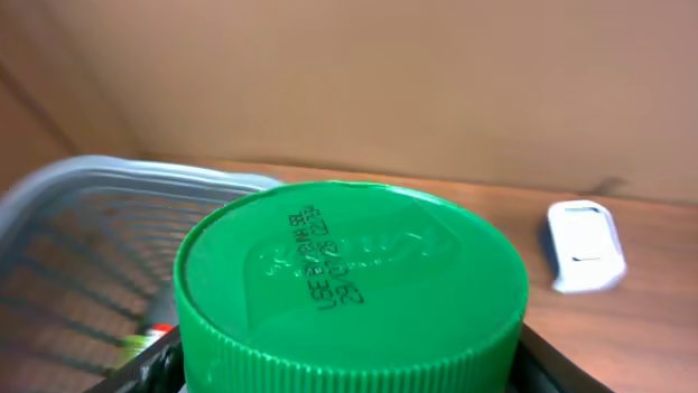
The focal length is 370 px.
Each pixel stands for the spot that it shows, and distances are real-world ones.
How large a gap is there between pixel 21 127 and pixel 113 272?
25.4cm

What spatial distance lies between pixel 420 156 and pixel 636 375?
17.70 inches

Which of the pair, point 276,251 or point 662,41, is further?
point 662,41

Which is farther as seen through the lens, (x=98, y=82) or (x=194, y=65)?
(x=98, y=82)

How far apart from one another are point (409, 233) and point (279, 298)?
33 millimetres

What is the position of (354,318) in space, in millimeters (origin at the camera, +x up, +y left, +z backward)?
(-20, -1, -60)

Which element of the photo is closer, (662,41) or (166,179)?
(166,179)

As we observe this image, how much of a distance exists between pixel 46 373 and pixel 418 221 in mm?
497

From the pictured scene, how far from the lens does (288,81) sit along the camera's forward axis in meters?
0.558

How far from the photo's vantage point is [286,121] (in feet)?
2.069

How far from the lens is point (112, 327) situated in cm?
47.7

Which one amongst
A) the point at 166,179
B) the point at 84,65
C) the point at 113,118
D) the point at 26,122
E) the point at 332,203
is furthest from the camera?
the point at 113,118

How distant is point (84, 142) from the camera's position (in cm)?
61.0

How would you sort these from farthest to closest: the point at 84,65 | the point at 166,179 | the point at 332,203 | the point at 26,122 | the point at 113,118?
the point at 113,118 > the point at 84,65 > the point at 26,122 > the point at 166,179 > the point at 332,203

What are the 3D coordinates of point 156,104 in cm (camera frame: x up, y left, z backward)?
(16.4, 34.4, -64.7)

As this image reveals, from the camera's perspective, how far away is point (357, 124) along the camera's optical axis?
2.006 feet

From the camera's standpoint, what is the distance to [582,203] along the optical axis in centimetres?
56.7

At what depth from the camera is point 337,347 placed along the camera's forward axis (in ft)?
0.180

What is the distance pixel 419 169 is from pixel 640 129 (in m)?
0.337

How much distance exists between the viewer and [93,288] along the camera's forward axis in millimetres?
441

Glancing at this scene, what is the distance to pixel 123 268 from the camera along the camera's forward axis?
479 mm

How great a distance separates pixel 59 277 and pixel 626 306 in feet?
2.527

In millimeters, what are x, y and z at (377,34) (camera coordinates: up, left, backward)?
(211, -36, -471)
